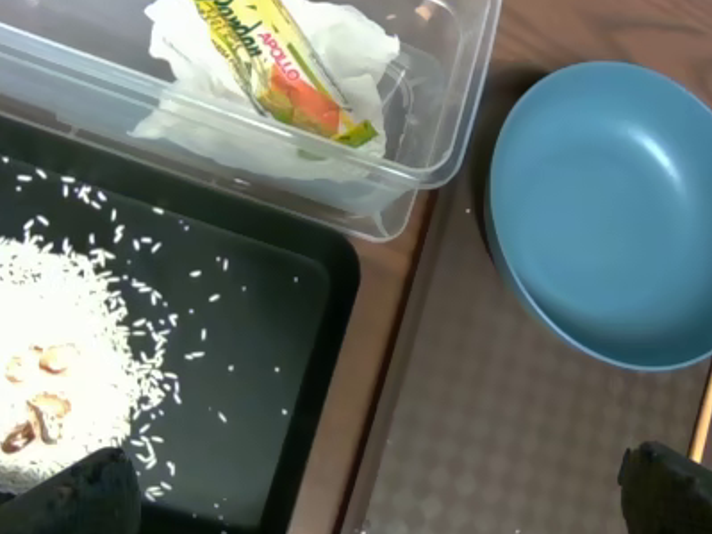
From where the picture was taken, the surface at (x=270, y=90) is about 0.332 m away.
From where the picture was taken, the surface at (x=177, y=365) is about 0.329 m away.
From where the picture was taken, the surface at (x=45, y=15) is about 0.356 m away.
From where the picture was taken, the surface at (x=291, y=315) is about 0.348 m away.
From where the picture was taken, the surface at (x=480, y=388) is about 0.364 m away.
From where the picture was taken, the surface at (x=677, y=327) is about 0.376 m away.
